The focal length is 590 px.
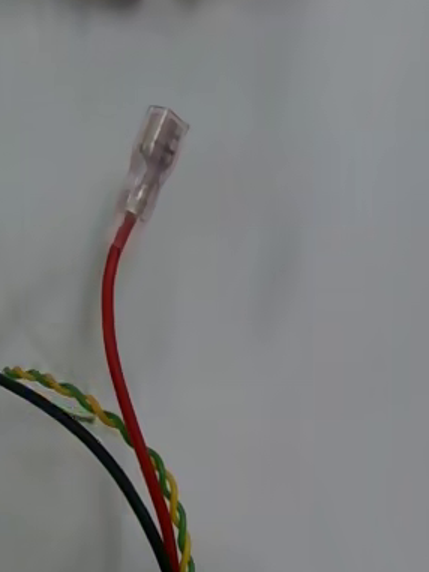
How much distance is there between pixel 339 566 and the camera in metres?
0.148

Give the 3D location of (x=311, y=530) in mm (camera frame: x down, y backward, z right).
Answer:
(61, -146, 24)

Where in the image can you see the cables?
[126,413]

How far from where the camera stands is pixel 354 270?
0.135 m

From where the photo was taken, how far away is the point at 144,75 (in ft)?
0.407

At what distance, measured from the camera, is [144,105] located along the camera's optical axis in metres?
0.125

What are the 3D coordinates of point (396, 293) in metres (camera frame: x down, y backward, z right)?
(0.002, -0.137, 0.041)

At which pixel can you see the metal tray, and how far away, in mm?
(404, 368), 140 mm

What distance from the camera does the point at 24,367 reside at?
0.133 metres

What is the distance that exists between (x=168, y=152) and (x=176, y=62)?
0.059ft

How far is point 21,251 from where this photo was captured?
0.421 ft

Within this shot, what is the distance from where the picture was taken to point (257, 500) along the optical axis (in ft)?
0.468

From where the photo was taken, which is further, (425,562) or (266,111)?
(425,562)

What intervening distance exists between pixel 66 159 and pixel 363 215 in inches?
2.57

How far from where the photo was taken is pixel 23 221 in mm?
127

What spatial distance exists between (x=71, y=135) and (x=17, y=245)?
0.086 ft

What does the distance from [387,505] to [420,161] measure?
8.2cm

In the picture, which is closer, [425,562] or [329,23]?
[329,23]
